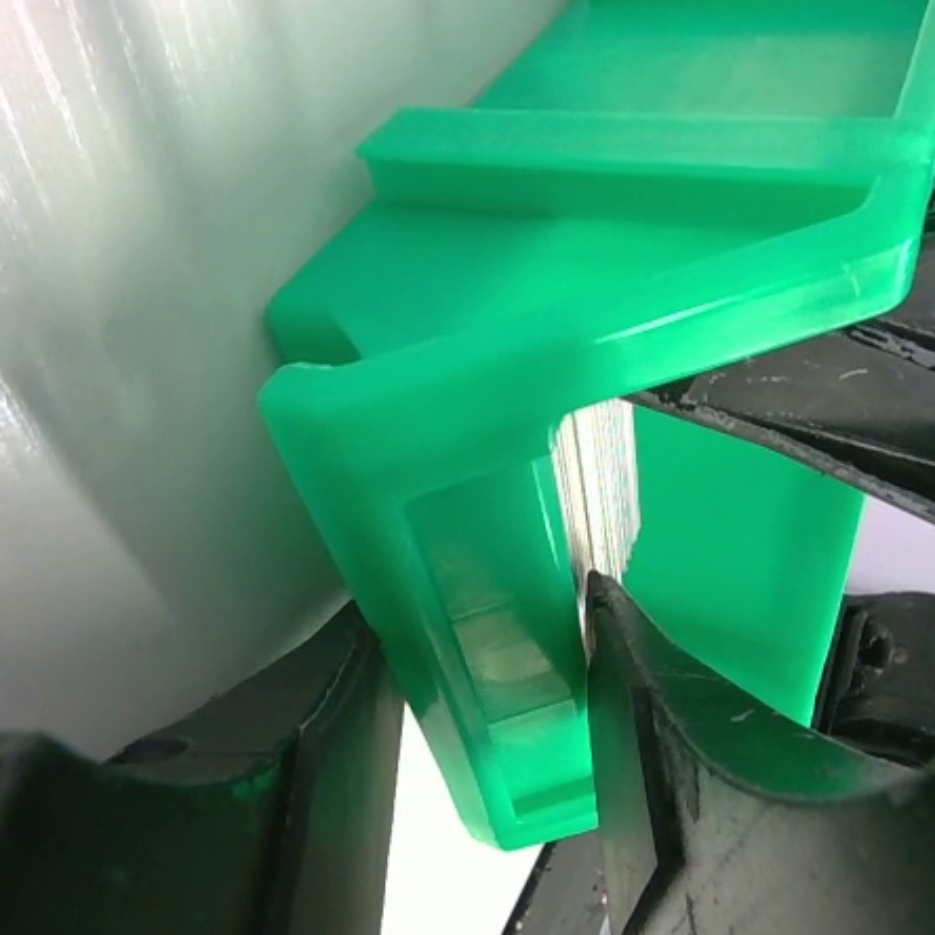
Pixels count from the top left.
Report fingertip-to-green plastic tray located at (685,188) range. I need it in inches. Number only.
3.1
